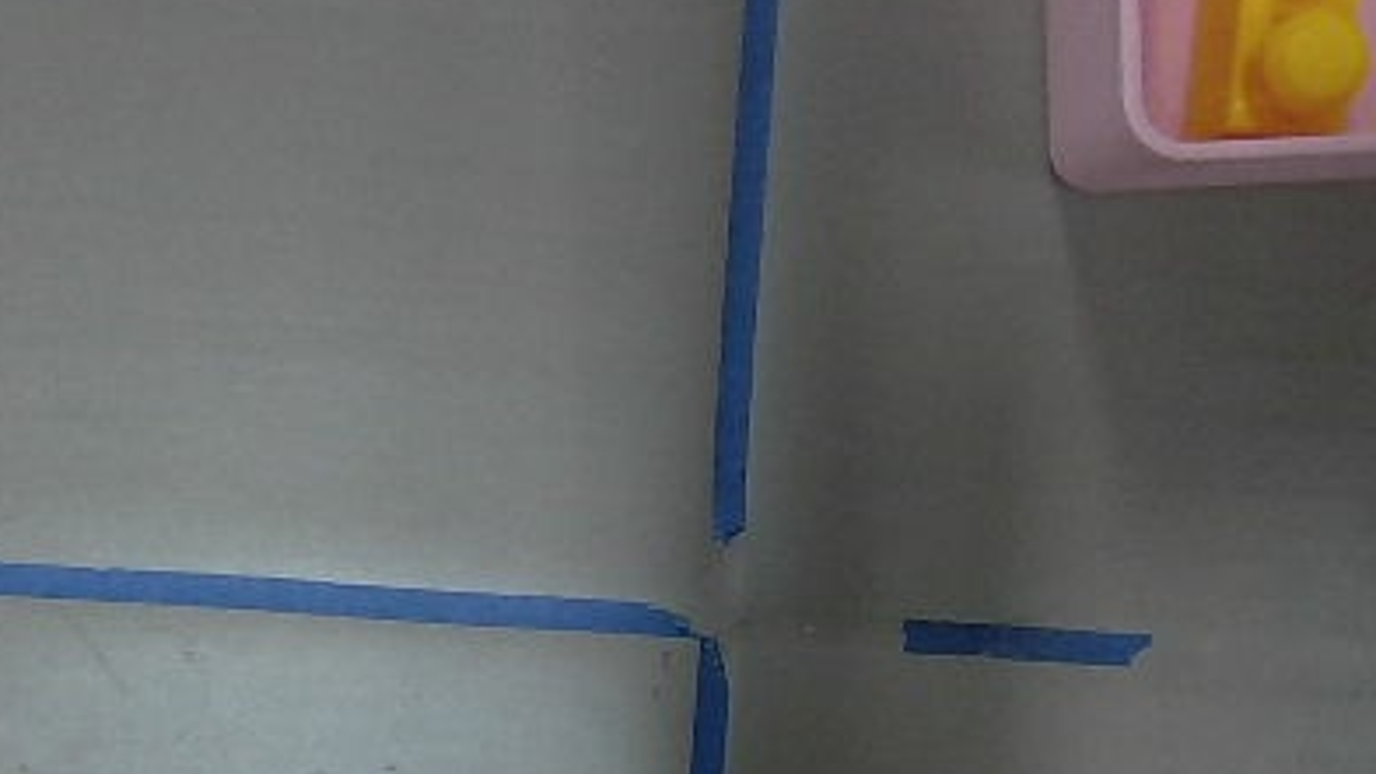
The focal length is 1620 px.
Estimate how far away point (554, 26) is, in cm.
47.5
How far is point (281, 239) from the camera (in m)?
0.483
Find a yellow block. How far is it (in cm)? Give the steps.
Position in the image: (1279, 68)
Endpoints: (1201, 2), (1355, 16)
Size in the image = √((1355 − 1201)² + (16 − 2)²) = 155 px
Physical size ≈ 4.2 cm
Depth = focal length × physical size ÷ size in the image = 1620 × 4.2 ÷ 155 = 43.9 cm
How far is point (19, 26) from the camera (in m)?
0.478
